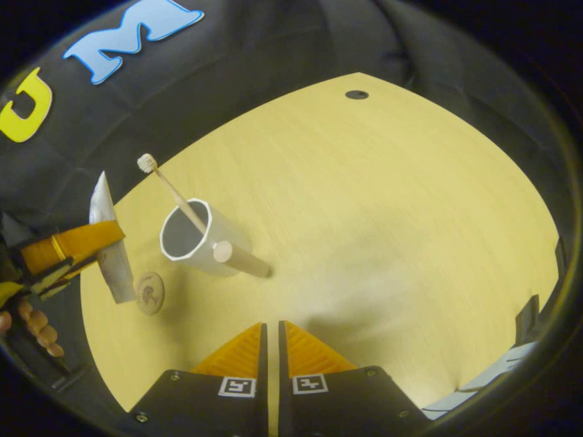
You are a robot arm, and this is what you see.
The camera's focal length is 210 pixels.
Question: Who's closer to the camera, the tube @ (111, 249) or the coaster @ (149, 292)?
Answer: The tube

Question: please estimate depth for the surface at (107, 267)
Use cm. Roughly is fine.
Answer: Approximately 15 centimeters

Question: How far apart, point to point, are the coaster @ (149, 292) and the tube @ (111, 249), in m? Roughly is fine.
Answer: Approximately 0.19 meters

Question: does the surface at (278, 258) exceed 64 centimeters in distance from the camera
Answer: No

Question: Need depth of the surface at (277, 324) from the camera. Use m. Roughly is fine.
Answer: Approximately 0.22 meters

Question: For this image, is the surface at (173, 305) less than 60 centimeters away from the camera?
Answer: Yes

